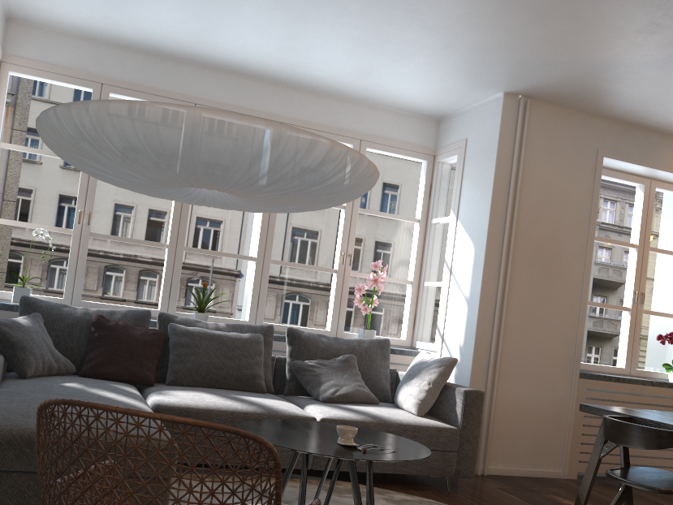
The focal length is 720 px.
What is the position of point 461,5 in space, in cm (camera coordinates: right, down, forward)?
(69, -136, 405)

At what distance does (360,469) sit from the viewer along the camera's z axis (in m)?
4.23

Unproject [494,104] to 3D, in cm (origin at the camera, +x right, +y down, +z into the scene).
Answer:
(118, -110, 547)

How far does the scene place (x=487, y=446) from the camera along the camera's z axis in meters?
5.18

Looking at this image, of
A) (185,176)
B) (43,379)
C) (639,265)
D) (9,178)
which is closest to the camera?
(185,176)

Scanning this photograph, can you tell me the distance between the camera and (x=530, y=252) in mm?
5408

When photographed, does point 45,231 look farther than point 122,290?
No

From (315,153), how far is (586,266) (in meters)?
3.57

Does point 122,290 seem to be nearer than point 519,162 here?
No

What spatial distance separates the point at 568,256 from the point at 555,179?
1.97 ft

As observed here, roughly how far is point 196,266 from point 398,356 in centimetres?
5403

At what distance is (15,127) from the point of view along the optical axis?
5760 centimetres

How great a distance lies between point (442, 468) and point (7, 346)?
267cm

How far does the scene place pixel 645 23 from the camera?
158 inches

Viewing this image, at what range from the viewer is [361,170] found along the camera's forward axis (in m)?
2.87

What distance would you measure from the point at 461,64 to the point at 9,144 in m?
3.18

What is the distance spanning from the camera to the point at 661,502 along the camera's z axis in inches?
197

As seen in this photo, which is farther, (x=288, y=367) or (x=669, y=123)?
(x=669, y=123)

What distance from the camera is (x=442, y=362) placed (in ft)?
15.5

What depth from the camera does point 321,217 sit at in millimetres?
56329

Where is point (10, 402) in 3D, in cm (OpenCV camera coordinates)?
(-144, 66, 311)

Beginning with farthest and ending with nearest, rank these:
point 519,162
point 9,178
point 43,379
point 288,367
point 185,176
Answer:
point 9,178 > point 519,162 > point 288,367 > point 43,379 > point 185,176

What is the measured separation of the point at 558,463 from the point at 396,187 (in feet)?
168
